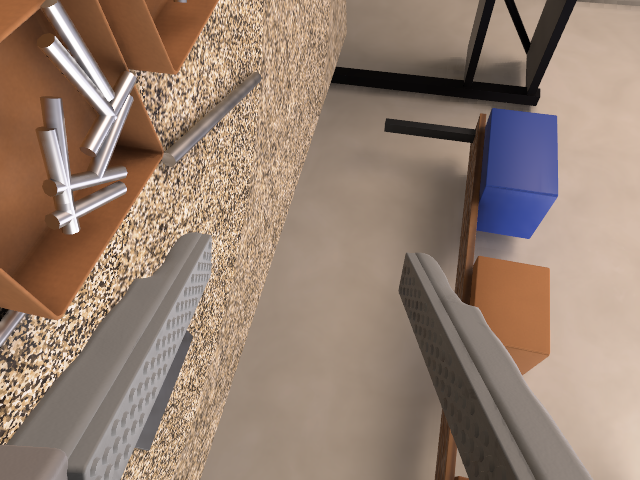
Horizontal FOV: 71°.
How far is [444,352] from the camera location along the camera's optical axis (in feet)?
0.385

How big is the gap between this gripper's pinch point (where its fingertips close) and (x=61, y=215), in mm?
385

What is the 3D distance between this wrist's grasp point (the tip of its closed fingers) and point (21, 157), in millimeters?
487

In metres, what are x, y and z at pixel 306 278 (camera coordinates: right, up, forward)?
(-0.065, -0.186, 2.175)

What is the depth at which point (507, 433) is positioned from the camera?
8.7cm

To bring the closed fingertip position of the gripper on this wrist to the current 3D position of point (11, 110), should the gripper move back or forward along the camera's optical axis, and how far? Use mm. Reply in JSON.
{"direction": "forward", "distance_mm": 318}

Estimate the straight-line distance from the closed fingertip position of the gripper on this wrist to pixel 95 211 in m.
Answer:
0.500

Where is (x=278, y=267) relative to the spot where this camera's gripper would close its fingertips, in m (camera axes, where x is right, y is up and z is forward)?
(-0.200, -0.127, 2.048)

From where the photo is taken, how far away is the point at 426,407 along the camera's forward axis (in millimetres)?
1848

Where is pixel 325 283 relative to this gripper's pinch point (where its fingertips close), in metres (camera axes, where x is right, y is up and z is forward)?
(0.031, -0.199, 1.987)

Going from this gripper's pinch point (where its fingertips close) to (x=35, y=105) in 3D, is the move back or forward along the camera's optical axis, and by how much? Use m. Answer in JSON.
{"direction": "forward", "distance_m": 0.347}

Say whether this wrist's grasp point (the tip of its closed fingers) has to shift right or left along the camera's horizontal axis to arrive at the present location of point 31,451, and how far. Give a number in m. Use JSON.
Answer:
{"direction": "left", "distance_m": 0.039}

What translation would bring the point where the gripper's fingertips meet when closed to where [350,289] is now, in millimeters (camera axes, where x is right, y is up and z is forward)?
(149, -226, 1963)

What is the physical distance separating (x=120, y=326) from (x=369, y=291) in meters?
2.047

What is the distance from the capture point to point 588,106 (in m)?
2.593

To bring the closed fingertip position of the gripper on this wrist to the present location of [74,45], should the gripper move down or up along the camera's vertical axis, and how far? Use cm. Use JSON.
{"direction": "up", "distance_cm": 19.6}

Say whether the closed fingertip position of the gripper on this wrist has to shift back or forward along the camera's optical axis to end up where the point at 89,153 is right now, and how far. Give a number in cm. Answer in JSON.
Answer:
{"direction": "forward", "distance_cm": 31.8}

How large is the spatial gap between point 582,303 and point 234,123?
176.4 cm

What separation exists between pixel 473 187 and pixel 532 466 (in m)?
2.016

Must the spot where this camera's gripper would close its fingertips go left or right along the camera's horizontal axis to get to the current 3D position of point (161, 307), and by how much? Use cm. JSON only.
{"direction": "left", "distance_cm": 3.6}
